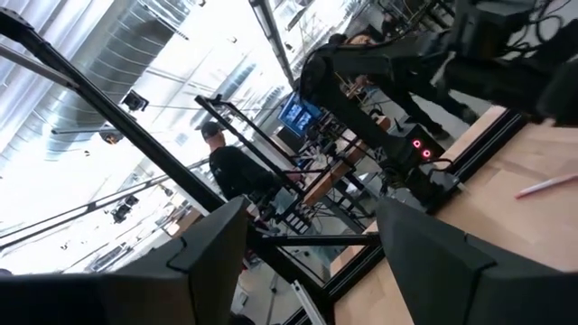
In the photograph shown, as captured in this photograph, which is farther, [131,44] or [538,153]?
[131,44]

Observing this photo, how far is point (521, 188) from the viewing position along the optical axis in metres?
0.486

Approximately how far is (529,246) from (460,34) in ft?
0.989

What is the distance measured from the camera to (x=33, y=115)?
2.139m

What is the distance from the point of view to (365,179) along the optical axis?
11.111 ft

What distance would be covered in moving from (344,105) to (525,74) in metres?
0.310

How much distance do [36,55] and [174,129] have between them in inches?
168.14

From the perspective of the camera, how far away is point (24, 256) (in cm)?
388.1

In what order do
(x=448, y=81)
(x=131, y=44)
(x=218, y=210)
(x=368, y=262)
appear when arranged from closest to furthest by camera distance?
(x=218, y=210)
(x=448, y=81)
(x=368, y=262)
(x=131, y=44)

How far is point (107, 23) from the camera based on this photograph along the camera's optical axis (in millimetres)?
2057

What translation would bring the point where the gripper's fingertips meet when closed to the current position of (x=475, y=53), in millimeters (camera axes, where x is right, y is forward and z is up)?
(231, 264, 156)

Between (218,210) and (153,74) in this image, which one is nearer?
(218,210)

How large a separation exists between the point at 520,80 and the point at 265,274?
13.811ft

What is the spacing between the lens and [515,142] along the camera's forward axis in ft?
1.923

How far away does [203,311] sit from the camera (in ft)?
0.215

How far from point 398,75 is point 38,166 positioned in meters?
3.208

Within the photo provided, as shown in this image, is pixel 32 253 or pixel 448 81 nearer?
pixel 448 81

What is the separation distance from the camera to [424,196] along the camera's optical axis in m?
0.644

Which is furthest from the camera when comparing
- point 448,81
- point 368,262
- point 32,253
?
point 32,253

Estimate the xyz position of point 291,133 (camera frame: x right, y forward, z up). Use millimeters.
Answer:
(42, 3764, 354)

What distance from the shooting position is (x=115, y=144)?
3.740 metres

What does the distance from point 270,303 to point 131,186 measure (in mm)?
2628

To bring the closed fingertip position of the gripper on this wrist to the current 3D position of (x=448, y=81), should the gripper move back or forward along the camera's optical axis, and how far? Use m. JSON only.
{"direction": "forward", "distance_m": 0.311}

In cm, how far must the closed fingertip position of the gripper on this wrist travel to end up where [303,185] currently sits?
223.2

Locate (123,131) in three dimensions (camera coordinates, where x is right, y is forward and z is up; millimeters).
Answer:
(-389, 688, 69)

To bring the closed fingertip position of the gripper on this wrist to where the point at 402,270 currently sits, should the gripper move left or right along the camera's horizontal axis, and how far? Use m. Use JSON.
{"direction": "right", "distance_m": 0.024}

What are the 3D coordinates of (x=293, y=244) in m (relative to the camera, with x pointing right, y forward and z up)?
(0.012, 0.695, -0.198)
